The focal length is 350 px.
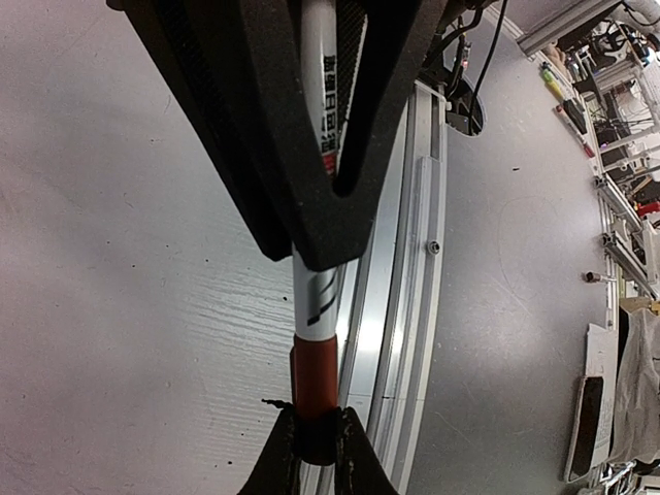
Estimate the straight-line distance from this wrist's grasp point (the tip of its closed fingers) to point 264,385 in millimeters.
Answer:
131

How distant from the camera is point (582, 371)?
38.4 centimetres

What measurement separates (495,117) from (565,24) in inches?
11.89

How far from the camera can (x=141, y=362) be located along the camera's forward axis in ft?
0.600

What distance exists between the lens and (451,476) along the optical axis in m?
0.249

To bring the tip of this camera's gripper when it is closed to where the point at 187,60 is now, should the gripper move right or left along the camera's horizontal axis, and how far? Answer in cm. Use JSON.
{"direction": "left", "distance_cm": 2.7}

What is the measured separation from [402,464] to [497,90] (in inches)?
18.38

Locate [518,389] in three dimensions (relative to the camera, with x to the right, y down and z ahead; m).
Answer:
(0.208, 0.156, 0.308)

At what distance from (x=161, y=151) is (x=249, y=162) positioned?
0.175 m

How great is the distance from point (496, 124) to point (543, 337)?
0.268m

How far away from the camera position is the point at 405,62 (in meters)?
0.067

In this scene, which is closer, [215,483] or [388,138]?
[388,138]

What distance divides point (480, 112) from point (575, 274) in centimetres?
27.2

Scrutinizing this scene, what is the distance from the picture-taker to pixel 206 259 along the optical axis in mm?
215

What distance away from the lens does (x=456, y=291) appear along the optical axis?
0.291 metres

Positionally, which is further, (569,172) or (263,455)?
(569,172)

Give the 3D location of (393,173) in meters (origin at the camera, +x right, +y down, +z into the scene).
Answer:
(0.060, -0.056, 0.287)

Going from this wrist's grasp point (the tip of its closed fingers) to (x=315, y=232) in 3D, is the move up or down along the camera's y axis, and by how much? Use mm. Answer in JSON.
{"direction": "up", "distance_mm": 53}

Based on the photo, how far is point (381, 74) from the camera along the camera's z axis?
0.067 metres

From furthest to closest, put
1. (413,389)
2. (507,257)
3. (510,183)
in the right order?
(510,183), (507,257), (413,389)

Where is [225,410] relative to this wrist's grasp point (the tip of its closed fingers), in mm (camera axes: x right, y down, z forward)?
(-61, 55, 104)

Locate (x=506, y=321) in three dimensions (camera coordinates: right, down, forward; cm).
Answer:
(18.8, 8.1, 31.6)

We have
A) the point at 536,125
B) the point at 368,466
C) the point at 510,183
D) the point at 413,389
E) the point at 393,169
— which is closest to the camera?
the point at 368,466

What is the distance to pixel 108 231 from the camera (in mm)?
190

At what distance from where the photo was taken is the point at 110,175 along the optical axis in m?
0.197

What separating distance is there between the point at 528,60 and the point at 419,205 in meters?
0.494

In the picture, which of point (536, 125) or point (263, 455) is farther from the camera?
point (536, 125)
